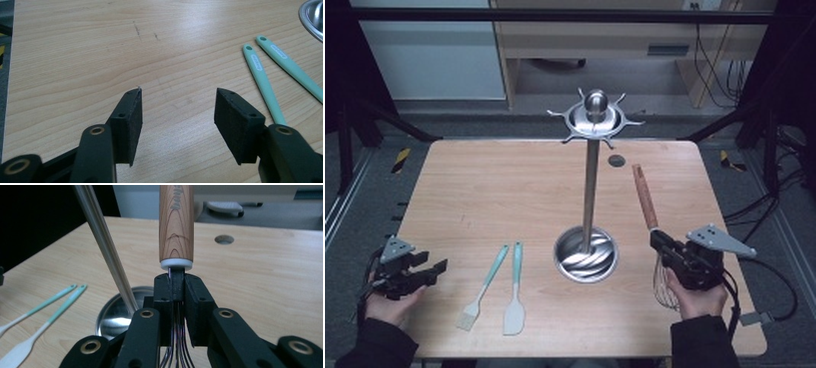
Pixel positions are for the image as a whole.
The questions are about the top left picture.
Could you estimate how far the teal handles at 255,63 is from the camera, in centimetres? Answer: The teal handles at 255,63 appears at a camera distance of 19.0cm.
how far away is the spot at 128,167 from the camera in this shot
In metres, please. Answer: The spot at 128,167 has a depth from the camera of 0.134m.
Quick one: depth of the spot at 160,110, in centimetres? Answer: The estimated depth of the spot at 160,110 from the camera is 16.2cm.
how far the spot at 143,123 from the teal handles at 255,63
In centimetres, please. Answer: The 3D distance between the spot at 143,123 and the teal handles at 255,63 comes to 14.4cm.
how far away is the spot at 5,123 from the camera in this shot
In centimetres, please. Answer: The distance between the lens and the spot at 5,123 is 14.9cm.
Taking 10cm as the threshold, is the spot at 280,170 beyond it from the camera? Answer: No
